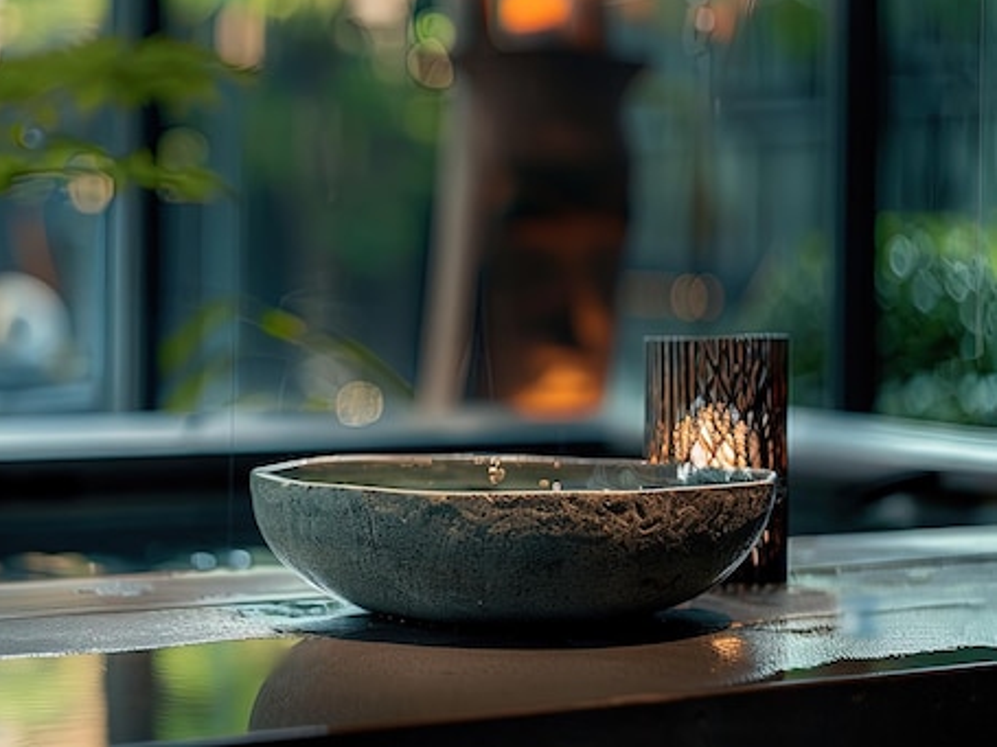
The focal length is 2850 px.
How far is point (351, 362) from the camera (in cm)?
208.3
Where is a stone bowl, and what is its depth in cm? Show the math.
Location: (509, 533)
Edge pixels: (259, 529), (759, 537)
Apparent span = √((759 - 259)² + (537 - 529)²) = 500 px
True span ≈ 27.4 cm
Distance = focal length · true span / apparent span = 2850 · 27.4 / 500 = 156.2 cm
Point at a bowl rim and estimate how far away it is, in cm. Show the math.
Location: (509, 491)
Edge pixels: (250, 469), (776, 478)
Apparent span = √((776 - 250)² + (478 - 469)²) = 526 px
True span ≈ 30.2 cm
Distance = focal length · true span / apparent span = 2850 · 30.2 / 526 = 163.6 cm
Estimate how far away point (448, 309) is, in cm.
211.1
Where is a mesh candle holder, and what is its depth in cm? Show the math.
Location: (724, 421)
Edge pixels: (693, 338), (781, 583)
Apparent span = √((781 - 693)² + (583 - 338)²) = 260 px
True span ≈ 16.3 cm
Distance = focal length · true span / apparent span = 2850 · 16.3 / 260 = 178.7 cm
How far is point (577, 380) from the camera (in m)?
2.124
